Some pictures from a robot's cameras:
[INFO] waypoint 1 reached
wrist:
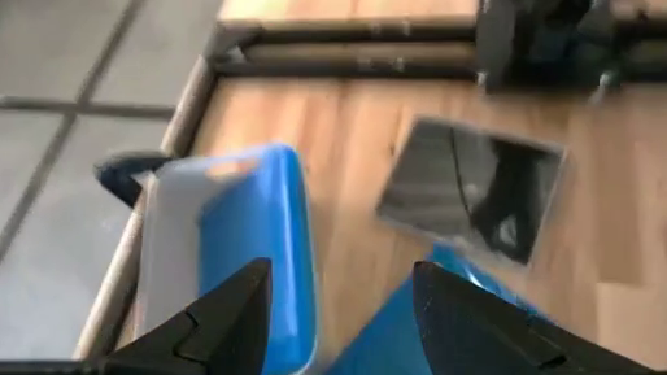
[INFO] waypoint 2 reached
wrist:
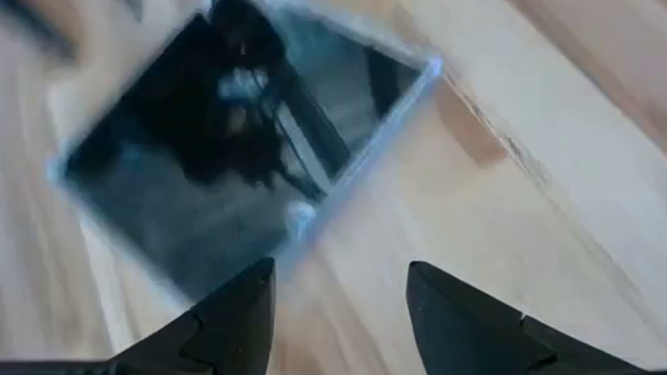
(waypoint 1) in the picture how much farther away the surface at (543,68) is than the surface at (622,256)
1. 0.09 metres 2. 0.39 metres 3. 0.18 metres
1
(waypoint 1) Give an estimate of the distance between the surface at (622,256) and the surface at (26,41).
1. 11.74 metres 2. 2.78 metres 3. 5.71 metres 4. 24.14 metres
2
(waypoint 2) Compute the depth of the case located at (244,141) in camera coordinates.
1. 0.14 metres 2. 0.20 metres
2
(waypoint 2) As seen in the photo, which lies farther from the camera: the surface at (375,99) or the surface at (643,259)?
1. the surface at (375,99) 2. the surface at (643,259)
1
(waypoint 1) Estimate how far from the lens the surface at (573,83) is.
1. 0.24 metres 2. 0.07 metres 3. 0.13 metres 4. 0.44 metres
4
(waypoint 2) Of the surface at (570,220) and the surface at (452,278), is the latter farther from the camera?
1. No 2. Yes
1
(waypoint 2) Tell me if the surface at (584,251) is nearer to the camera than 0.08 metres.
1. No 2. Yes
1
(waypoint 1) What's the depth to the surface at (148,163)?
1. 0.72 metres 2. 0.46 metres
2
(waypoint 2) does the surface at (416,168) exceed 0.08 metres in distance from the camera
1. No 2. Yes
2
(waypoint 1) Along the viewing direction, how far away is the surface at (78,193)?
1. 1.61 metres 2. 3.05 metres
1
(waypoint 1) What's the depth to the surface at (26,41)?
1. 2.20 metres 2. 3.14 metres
1
